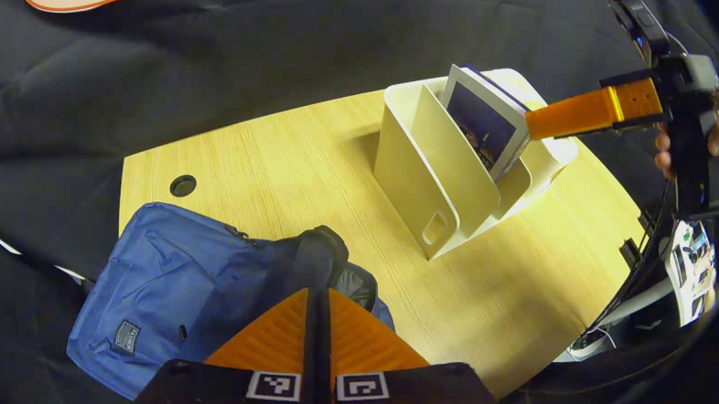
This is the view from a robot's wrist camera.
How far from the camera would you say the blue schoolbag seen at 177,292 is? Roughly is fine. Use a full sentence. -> The depth of the blue schoolbag seen at 177,292 is 30 cm.
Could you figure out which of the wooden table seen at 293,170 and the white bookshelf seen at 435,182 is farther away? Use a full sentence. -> Given the wooden table seen at 293,170 and the white bookshelf seen at 435,182, the farther one from the lens is the wooden table.
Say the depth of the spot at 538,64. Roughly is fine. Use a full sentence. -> Measured from the camera, the spot at 538,64 is 84 cm away.
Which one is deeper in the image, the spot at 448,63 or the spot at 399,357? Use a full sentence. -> Comparing how far the spot at 399,357 and the spot at 448,63 are from the camera, the farther is the spot at 448,63.
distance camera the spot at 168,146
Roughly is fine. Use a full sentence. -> The spot at 168,146 appears at a camera distance of 55 cm.
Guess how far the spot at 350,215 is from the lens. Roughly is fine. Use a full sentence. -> The z-distance from the camera to the spot at 350,215 is 51 cm.
